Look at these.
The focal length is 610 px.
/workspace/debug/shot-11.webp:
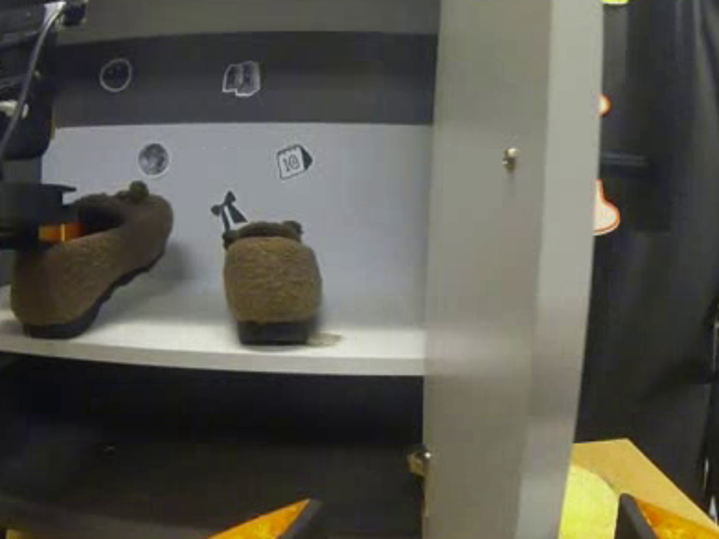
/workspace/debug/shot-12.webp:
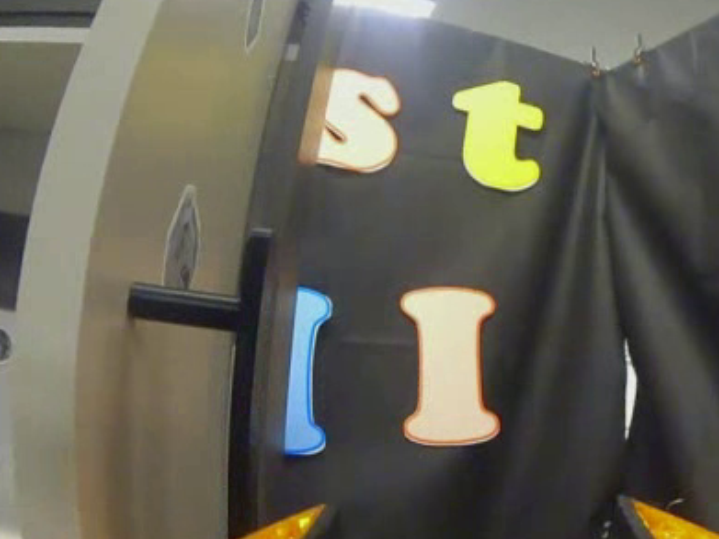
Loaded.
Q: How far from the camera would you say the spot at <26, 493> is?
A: 101 millimeters
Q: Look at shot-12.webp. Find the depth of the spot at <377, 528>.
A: 897 millimeters
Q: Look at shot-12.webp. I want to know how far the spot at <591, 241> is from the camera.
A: 1087 millimeters
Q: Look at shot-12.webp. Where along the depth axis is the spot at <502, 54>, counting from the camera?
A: 1192 millimeters
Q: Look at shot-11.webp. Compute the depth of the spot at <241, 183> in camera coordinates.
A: 666 millimeters
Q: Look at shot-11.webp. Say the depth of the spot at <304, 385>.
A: 669 millimeters
